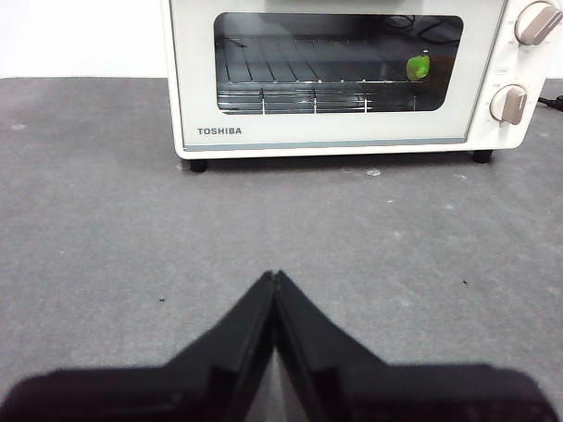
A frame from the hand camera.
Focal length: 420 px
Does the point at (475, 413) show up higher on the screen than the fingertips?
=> No.
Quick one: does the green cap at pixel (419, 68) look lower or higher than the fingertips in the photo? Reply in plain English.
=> In the photo, the green cap at pixel (419, 68) appears higher than the fingertips.
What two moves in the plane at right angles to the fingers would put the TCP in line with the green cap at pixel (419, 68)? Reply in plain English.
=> Just 0.14 metres to the right and 0.05 metres up.
